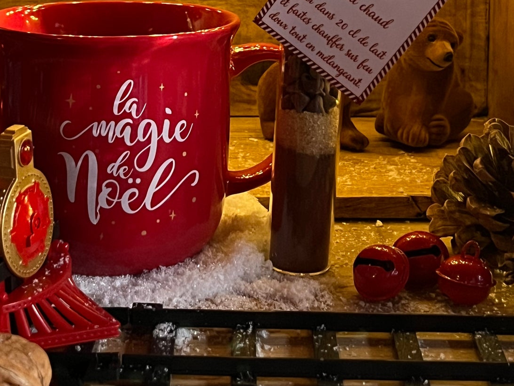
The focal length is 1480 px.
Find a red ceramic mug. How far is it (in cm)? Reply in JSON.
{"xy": [126, 121], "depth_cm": 53.6}
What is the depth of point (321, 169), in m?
0.556
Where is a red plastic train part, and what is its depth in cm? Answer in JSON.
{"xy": [57, 306], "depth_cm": 50.9}
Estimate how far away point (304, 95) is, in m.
0.551
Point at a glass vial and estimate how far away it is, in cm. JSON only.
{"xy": [306, 122], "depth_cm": 55.3}
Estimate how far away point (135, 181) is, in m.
0.540
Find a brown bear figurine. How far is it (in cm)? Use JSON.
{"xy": [425, 91], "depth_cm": 70.5}
